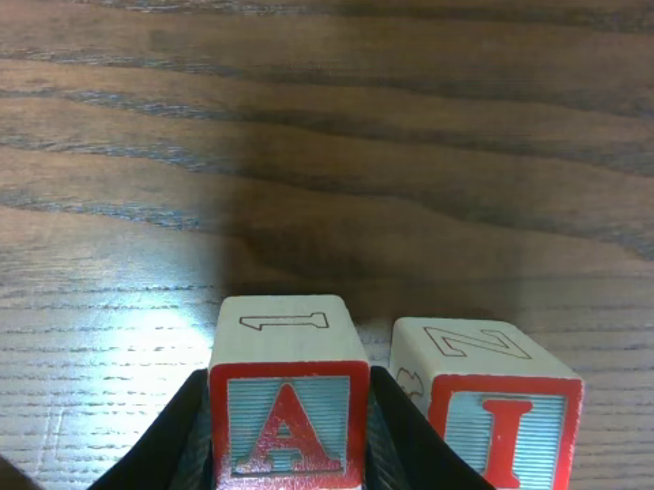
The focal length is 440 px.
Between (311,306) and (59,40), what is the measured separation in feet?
0.28

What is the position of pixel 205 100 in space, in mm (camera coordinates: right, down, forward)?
(-29, -34, 102)

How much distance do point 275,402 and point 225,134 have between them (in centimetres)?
6.2

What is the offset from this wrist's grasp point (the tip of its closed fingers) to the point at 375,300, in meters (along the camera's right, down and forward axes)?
(0.022, -0.020, 0.020)

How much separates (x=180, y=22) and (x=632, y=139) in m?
0.11

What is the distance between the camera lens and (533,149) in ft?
0.36

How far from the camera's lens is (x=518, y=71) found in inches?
4.22

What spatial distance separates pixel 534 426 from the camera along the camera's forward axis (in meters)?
0.09

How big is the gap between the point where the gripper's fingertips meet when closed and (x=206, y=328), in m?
0.03

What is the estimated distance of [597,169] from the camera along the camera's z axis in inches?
4.46

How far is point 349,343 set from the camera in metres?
0.09

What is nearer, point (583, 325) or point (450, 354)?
point (450, 354)

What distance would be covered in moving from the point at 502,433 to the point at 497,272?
4.2 cm

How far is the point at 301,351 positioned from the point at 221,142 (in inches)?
2.11

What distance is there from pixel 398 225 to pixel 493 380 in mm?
42

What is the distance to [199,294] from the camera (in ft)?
0.36

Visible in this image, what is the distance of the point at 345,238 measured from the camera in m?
0.11

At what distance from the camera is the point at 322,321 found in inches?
3.75

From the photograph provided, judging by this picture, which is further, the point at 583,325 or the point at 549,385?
the point at 583,325

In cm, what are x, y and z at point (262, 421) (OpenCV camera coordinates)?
(-1.2, 3.2, 7.9)

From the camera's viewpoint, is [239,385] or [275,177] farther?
[275,177]

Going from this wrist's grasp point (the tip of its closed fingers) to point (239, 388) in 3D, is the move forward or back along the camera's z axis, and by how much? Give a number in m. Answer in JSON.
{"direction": "back", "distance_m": 0.017}

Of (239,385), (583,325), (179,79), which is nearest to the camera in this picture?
(239,385)

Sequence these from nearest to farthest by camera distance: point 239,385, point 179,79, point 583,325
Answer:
point 239,385
point 179,79
point 583,325

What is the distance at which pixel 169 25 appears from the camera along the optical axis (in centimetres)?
9.8

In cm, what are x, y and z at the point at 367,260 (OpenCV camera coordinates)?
(1.0, 0.4, 11.2)

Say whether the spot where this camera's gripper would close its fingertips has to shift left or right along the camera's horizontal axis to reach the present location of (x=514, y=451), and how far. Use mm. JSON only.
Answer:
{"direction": "right", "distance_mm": 46}
